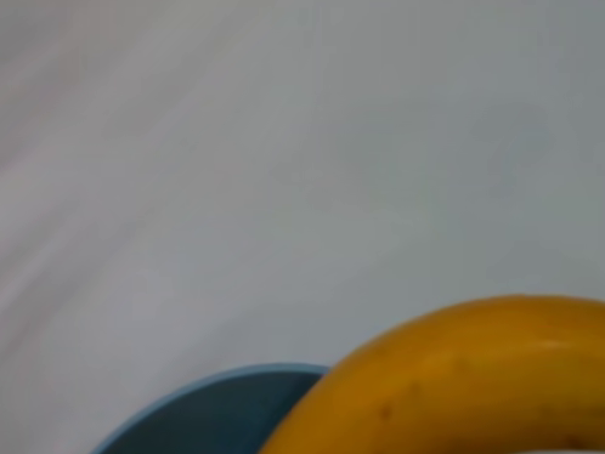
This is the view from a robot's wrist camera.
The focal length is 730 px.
point (x=379, y=255) distance to camera: 350 mm
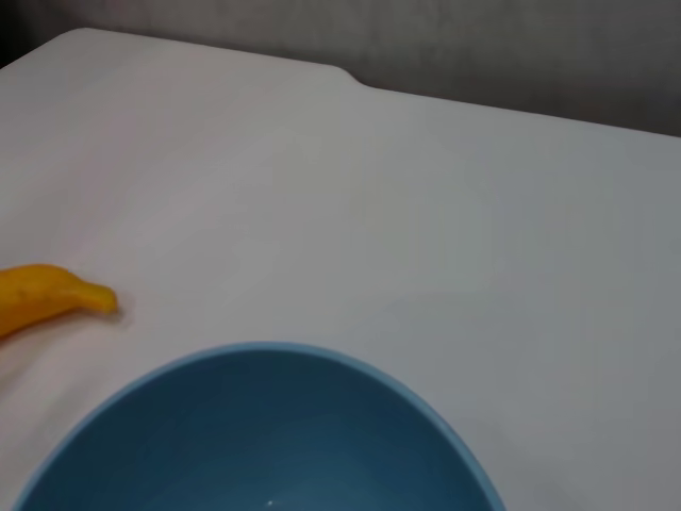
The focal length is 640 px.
point (x=503, y=375) distance to camera: 348 mm
